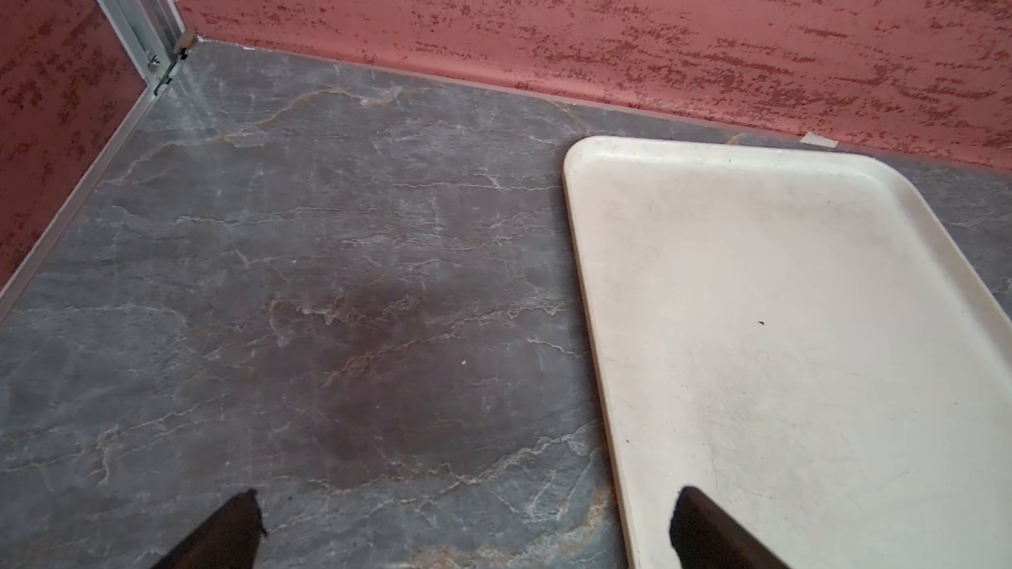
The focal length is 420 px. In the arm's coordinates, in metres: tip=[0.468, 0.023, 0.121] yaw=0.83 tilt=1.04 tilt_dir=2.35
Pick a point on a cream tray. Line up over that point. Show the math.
Cream tray: at (776, 325)
Going straight down, the gripper lands at: (439, 539)
Offset right in the image ~ 0.200 m
Offset up in the image ~ 0.103 m
Image right, in the arm's axes = (cos(yaw), sin(yaw)) = (cos(0.83), sin(0.83)) = (0.675, 0.738)
Image up, in the arm's axes = (-sin(yaw), cos(yaw)) = (-0.738, 0.675)
Move = offset right * image right + offset up * image up = 0.200 * (0.675, 0.738) + 0.103 * (-0.738, 0.675) = (0.059, 0.217) m
New position = tip + move = (0.468, 0.023) + (0.059, 0.217) = (0.527, 0.240) m
Length of the move = sqrt(0.059**2 + 0.217**2) = 0.225 m
Lined up before the move (within 0.02 m)? 0.225 >= 0.02, so no
